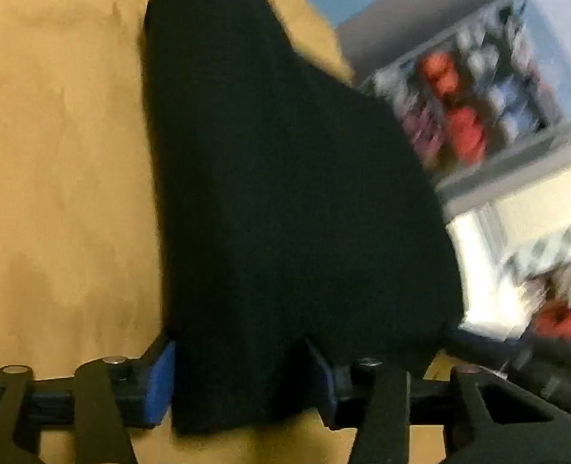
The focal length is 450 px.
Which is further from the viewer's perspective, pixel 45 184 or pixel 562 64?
pixel 562 64

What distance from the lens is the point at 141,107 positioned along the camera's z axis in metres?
0.188

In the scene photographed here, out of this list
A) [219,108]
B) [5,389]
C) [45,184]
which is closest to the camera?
[5,389]

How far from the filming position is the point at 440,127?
5.044ft

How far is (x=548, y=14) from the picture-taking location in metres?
1.443

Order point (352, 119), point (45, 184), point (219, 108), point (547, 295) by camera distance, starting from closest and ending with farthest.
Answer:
point (45, 184) < point (219, 108) < point (352, 119) < point (547, 295)

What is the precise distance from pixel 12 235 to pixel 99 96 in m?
0.079

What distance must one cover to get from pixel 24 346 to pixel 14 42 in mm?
125

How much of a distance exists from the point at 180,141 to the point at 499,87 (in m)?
1.545

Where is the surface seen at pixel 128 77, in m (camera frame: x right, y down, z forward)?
(-0.071, -0.071, 0.191)

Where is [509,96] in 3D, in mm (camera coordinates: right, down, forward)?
(784, -462, 1391)

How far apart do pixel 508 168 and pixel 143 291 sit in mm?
1686

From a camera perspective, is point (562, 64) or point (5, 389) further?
point (562, 64)

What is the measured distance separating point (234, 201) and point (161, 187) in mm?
32

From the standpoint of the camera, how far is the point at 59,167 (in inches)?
5.64

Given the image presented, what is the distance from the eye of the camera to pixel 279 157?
18.2cm

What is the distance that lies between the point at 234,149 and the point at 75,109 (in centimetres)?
6.6

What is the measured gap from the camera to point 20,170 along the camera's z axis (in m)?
0.131

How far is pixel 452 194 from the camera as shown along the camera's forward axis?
1753mm

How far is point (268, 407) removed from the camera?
0.137 metres

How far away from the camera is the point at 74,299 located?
0.126 metres

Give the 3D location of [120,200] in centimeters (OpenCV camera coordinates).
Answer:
(-5.9, -1.1, 15.7)

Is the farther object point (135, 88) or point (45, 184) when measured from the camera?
point (135, 88)
